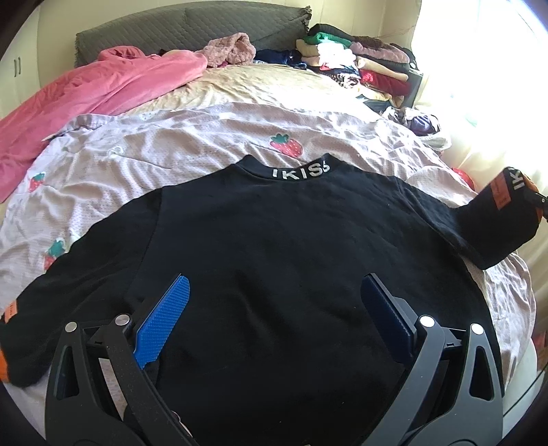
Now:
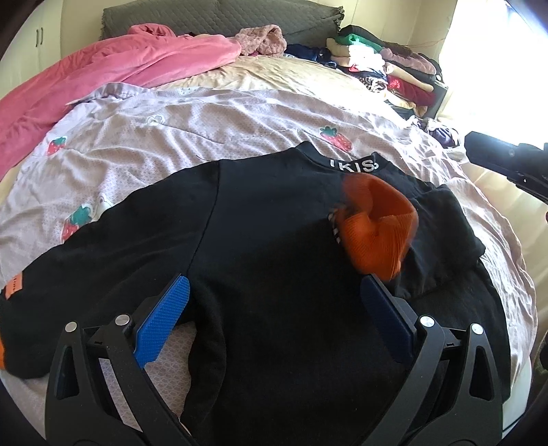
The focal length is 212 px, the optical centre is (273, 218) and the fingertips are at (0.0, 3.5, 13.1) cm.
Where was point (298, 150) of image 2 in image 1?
[237, 166]
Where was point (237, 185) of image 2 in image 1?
[175, 210]
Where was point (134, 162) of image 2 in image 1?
[95, 196]
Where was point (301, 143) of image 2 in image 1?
[244, 157]
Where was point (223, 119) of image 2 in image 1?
[173, 143]
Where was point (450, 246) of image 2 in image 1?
[423, 239]
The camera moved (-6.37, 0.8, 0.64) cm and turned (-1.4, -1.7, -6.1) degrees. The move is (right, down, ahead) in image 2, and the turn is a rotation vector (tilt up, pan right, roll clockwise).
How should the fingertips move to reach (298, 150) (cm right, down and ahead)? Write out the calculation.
In image 1: (237, 166)
Lens distortion: small
Without the rotation = (237, 166) rotated by (1.4, 1.7, 6.1) degrees = (249, 157)
Shift in x = 249 − 298 = -49 px
Pixels from centre = 249 − 273 = -24 px
Depth = (focal length × move right − pixels from centre × move ahead) / shift = (212 × (-6.37) − (-24) × 0.64) / (-49) = (-1350.44 − (-15.36)) / (-49) = -1335.08 / (-49) = 27.2 cm
Right of the camera ≈ 3.2 cm
Down from the camera ≈ -9.1 cm
Offset = (right, down, depth) − fingertips = (3.2, -9.1, 27.2) − (0.0, 3.5, 13.1) = (3.2, -12.6, 14.1) cm
If I closed now, would that point be between the fingertips? no
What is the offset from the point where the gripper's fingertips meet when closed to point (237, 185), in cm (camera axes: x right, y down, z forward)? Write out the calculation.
In image 1: (175, 210)
Lens distortion: too large to triangulate
Depth by eye ≈ 21.1 cm
Right of the camera ≈ -3.7 cm
Down from the camera ≈ -3.4 cm
Offset = (right, down, depth) − fingertips = (-3.7, -3.4, 21.1) − (0.0, 3.5, 13.1) = (-3.7, -6.9, 8.0) cm
If I closed now, would that point be between the fingertips? no
